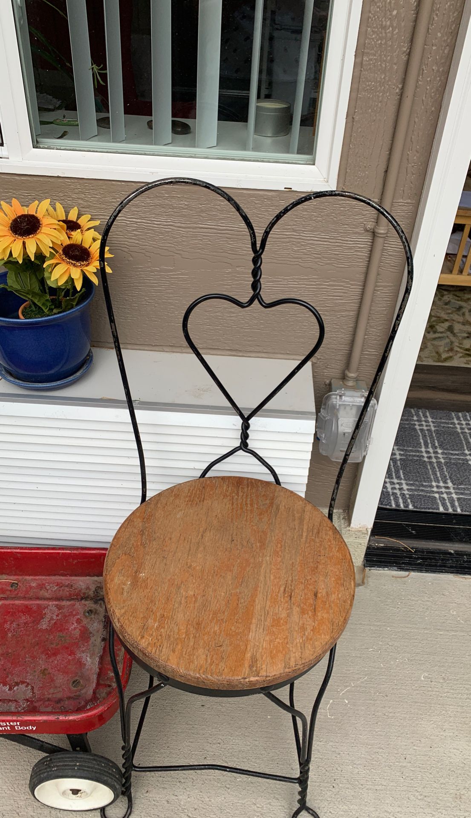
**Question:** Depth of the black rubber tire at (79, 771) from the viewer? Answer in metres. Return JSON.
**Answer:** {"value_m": 1.324}

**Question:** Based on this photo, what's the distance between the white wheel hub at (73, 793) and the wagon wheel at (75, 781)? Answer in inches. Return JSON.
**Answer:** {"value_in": 1.7}

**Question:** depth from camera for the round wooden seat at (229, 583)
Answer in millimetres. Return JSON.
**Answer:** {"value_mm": 1221}

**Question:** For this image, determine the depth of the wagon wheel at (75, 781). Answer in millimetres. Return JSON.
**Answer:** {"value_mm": 1350}

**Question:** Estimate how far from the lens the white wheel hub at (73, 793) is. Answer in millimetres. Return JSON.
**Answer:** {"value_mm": 1375}

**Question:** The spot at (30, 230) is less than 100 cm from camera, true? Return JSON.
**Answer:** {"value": false}

